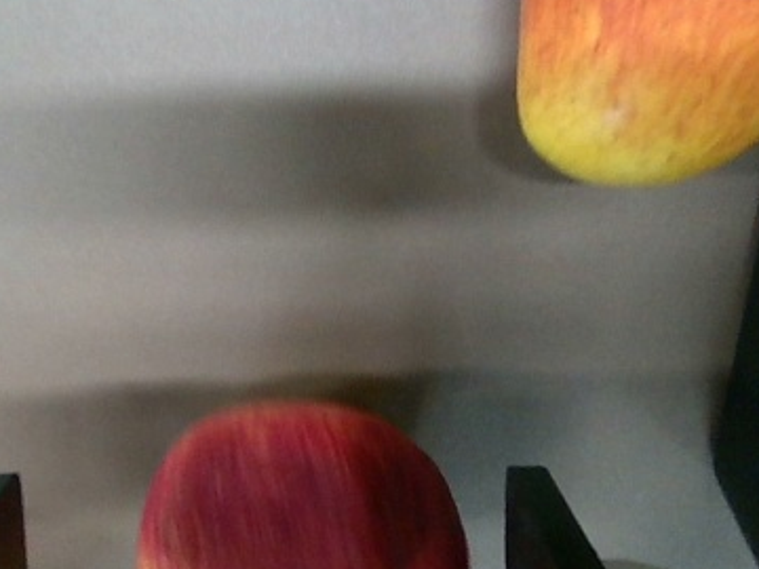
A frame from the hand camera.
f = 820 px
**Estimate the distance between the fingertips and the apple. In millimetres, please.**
28

